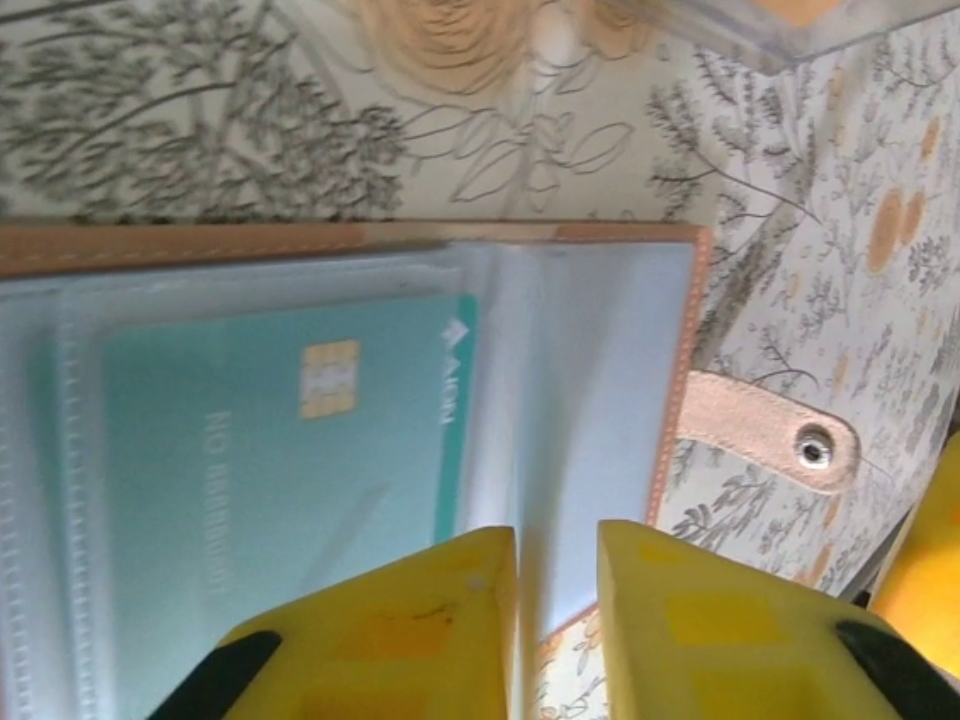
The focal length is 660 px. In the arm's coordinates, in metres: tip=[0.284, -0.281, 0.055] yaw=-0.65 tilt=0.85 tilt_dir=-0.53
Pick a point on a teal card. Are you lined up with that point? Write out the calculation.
Teal card: at (269, 466)
Going straight down, the gripper lands at: (408, 465)
Offset right in the picture ≈ -0.023 m
Offset up in the picture ≈ 0.011 m
Picture right, in the arm's axes = (cos(yaw), sin(yaw)) = (cos(-0.65), sin(-0.65)) = (0.796, -0.605)
Picture up, in the arm's axes = (-sin(yaw), cos(yaw)) = (0.605, 0.796)
Move = offset right * picture right + offset up * picture up = -0.023 * (0.796, -0.605) + 0.011 * (0.605, 0.796) = (-0.012, 0.023) m
New position = tip + move = (0.284, -0.281) + (-0.012, 0.023) = (0.272, -0.258) m
Length of the move = sqrt((-0.012)^2 + 0.023^2) = 0.026 m
Lined up (within 0.02 m)? 0.026 >= 0.02, so no
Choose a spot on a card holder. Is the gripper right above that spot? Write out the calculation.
Card holder: at (575, 231)
Going straight down, the gripper lands at: (408, 465)
Offset right in the picture ≈ 0.046 m
Offset up in the picture ≈ 0.032 m
Picture right, in the arm's axes = (cos(yaw), sin(yaw)) = (cos(-0.65), sin(-0.65)) = (0.796, -0.605)
Picture up, in the arm's axes = (-sin(yaw), cos(yaw)) = (0.605, 0.796)
Move = offset right * picture right + offset up * picture up = 0.046 * (0.796, -0.605) + 0.032 * (0.605, 0.796) = (0.056, -0.002) m
New position = tip + move = (0.284, -0.281) + (0.056, -0.002) = (0.340, -0.283) m
Length of the move = sqrt(0.056^2 + (-0.002)^2) = 0.056 m
Lined up (within 0.02 m)? 0.056 >= 0.02, so no
